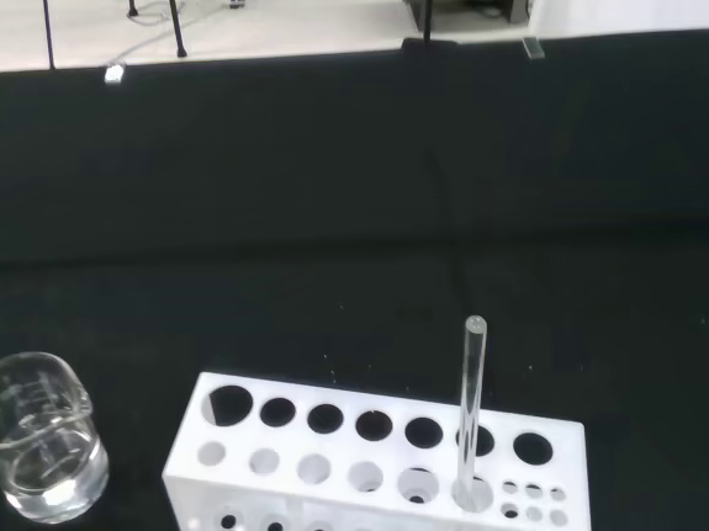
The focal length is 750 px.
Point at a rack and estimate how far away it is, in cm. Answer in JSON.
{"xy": [379, 457], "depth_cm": 41.8}
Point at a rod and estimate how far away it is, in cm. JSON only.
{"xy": [470, 403], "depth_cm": 31.7}
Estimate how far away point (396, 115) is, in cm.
81.3
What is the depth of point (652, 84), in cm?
83.9
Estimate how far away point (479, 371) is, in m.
0.300
